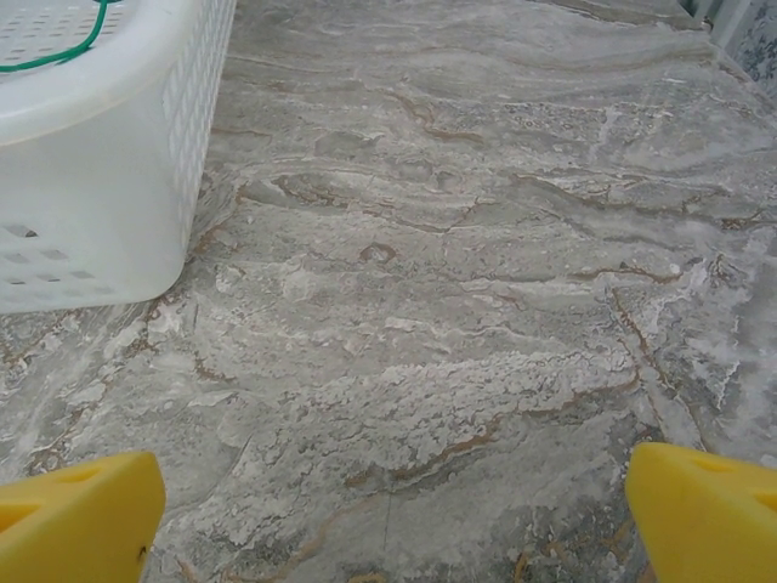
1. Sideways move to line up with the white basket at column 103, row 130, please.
Estimate: 7.0 cm to the left.
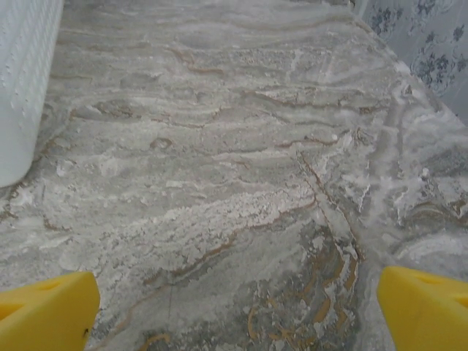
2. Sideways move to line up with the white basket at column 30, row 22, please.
Estimate: 13.0 cm to the left.
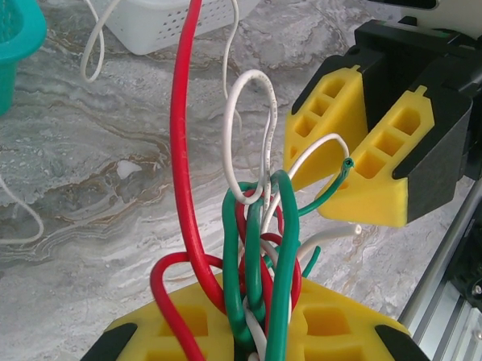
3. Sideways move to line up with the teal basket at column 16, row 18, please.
Estimate: 16.1 cm to the left.
